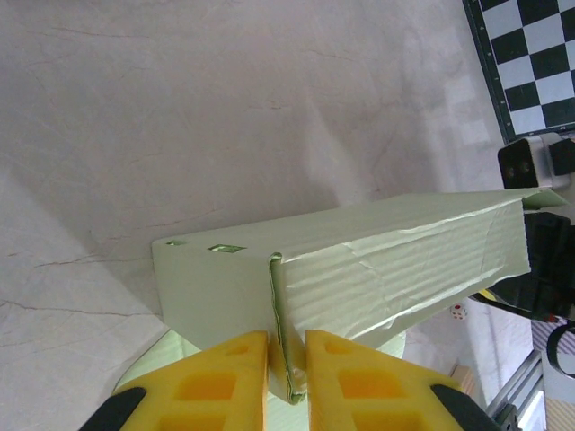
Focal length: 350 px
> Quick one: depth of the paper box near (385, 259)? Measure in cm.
That's 11.9 centimeters.
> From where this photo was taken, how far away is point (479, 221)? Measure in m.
It's 0.155 meters away.
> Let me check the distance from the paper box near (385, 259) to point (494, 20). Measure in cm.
My estimate is 53.6 centimeters.
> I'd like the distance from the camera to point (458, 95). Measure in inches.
I'd estimate 18.0 inches.
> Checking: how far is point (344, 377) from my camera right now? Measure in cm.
Point (344, 377) sits about 6.9 centimeters away.
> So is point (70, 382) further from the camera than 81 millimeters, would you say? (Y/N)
Y.
